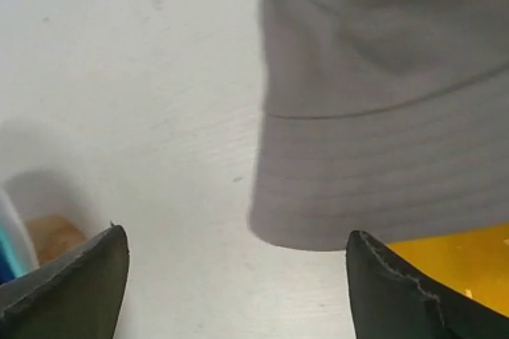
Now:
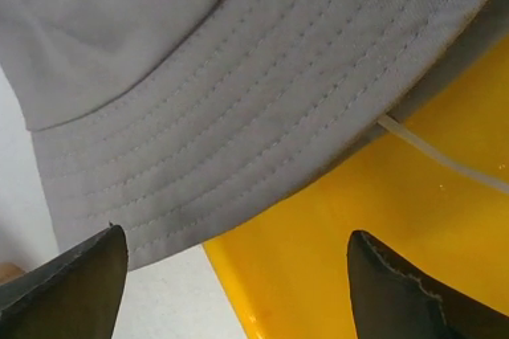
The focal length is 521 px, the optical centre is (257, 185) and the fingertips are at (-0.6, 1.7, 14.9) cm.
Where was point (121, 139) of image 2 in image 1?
[375, 143]
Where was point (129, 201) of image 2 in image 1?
[361, 193]
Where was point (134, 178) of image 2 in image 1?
[375, 176]
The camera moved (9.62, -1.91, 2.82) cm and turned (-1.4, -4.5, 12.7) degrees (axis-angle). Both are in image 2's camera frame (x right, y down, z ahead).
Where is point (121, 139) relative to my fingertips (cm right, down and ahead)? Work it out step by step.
Match in image 1: (375, 143)
Lens distortion: small
Without the rotation = (375, 143) rotated by (1.4, 4.5, -12.7) degrees = (405, 99)
Parallax in x = 405 - 121 = 284 px
Pixels from centre = 405 - 257 = 148 px
Depth = (focal length * move right - pixels from centre * move ahead) / parallax = (521 * 9.62 - 148 * 2.82) / 284 = (5012.02 - 417.36) / 284 = 4594.66 / 284 = 16.2 cm
Right of the camera = (x - centre x) * depth / focal length = (121 - 257) * 16.2 / 521 = -4.2 cm
Down from the camera = (y - centre y) * depth / focal length = (139 - 185) * 16.2 / 521 = -1.4 cm
From the fingertips = (right, down, depth) - fingertips = (-4.2, -1.4, 16.2) - (-0.6, 1.7, 14.9) = (-3.6, -3.1, 1.3) cm
Is that point where the fingertips would close? no
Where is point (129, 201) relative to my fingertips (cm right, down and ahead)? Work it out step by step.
Match in image 1: (361, 193)
Lens distortion: small
Without the rotation = (361, 193) rotated by (1.4, 4.5, -12.7) degrees = (402, 152)
Parallax in x = 402 - 129 = 273 px
Pixels from centre = 402 - 257 = 145 px
Depth = (focal length * move right - pixels from centre * move ahead) / parallax = (521 * 9.62 - 145 * 2.82) / 273 = (5012.02 - 408.9) / 273 = 4603.12 / 273 = 16.9 cm
Right of the camera = (x - centre x) * depth / focal length = (129 - 257) * 16.9 / 521 = -4.2 cm
Down from the camera = (y - centre y) * depth / focal length = (201 - 185) * 16.9 / 521 = 0.5 cm
From the fingertips = (right, down, depth) - fingertips = (-4.2, 0.5, 16.9) - (-0.6, 1.7, 14.9) = (-3.6, -1.2, 2.0) cm
Is that point where the fingertips would close? no
